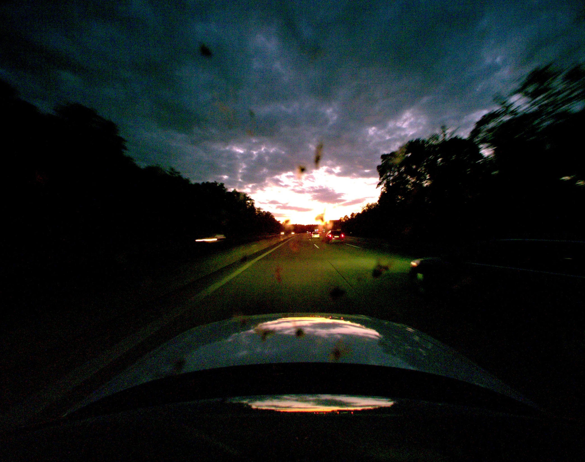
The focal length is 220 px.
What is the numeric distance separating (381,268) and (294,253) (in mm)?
7815

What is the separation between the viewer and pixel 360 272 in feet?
26.7

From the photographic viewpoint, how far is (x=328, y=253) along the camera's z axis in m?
15.5

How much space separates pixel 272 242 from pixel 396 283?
20.8 m

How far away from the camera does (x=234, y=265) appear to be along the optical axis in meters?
10.3

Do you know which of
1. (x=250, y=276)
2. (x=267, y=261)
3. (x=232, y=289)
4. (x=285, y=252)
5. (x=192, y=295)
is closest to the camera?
(x=192, y=295)

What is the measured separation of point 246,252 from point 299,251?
476 centimetres

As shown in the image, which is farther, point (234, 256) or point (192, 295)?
point (234, 256)

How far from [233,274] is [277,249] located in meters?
11.4

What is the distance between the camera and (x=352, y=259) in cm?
1208

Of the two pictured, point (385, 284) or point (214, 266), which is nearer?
point (385, 284)

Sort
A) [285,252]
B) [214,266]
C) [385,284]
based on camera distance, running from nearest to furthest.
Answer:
1. [385,284]
2. [214,266]
3. [285,252]

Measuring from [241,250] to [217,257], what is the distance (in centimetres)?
373

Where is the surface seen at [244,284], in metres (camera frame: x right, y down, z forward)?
(-1.53, 1.60, 6.46)

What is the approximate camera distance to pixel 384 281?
21.9 ft

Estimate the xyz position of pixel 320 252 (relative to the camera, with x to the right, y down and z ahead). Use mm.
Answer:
(1766, 1658, 16133)

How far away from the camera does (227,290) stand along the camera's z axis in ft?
19.1

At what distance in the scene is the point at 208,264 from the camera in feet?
27.7

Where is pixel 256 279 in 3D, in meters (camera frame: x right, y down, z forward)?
(-1.32, 1.63, 7.31)

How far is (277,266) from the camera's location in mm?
9861

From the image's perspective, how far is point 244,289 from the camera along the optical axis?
19.5ft

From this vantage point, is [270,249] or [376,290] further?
[270,249]

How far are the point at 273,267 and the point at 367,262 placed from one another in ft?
15.0
